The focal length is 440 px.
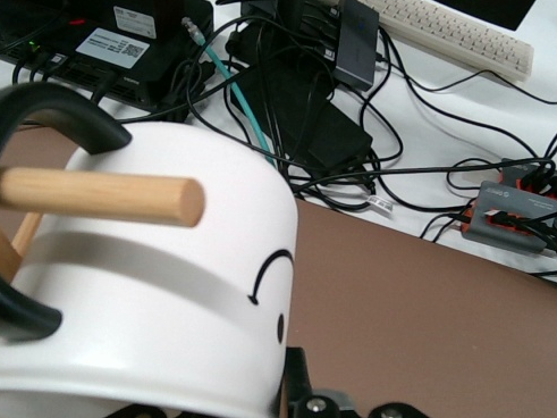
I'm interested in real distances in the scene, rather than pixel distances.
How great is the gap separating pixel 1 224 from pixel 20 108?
40.9 centimetres

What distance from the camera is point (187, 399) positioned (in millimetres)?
93

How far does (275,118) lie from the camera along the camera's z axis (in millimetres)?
513

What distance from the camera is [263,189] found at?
0.433ft

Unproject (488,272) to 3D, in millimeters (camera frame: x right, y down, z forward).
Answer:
(234, 70, 475)

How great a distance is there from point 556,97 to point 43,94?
0.781 meters

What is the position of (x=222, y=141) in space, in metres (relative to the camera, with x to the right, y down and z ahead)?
(-0.016, -0.020, 0.131)

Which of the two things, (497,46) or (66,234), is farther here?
(497,46)

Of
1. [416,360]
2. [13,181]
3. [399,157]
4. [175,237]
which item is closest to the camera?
[13,181]

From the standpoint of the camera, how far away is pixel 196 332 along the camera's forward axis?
0.333 feet

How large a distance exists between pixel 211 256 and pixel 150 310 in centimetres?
2.0

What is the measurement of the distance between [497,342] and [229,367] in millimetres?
414

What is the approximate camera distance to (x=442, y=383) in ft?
1.313

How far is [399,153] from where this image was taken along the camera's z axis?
57.3 centimetres

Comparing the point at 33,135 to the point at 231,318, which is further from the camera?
the point at 33,135

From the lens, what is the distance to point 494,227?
0.497 meters

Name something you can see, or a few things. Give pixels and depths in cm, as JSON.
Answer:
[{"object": "keyboard", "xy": [436, 18], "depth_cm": 72.6}]

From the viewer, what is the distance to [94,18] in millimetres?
560
